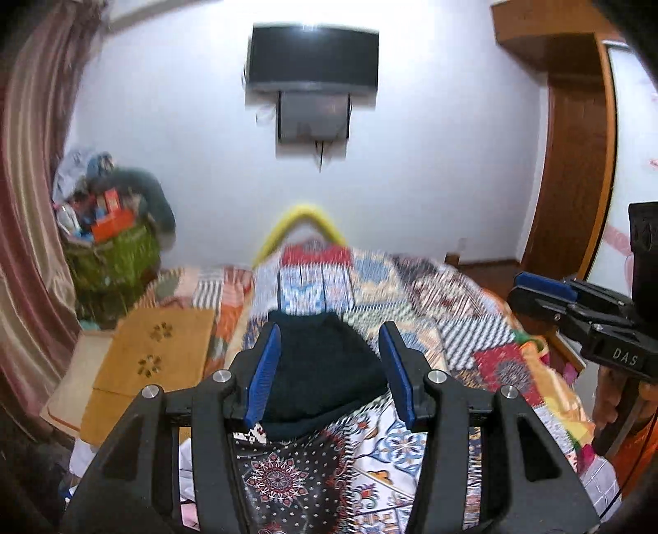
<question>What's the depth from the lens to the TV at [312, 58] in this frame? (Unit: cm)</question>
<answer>around 102.2 cm</answer>
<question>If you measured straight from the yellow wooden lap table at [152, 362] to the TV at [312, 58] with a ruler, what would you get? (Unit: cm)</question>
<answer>around 150.7 cm</answer>
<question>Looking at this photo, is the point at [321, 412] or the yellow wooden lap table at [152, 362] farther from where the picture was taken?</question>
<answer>the yellow wooden lap table at [152, 362]</answer>
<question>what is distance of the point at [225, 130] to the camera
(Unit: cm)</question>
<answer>around 119.6 cm</answer>
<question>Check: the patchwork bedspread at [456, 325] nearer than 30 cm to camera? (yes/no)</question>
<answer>no</answer>
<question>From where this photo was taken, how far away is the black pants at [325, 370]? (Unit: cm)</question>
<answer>around 50.4 cm</answer>
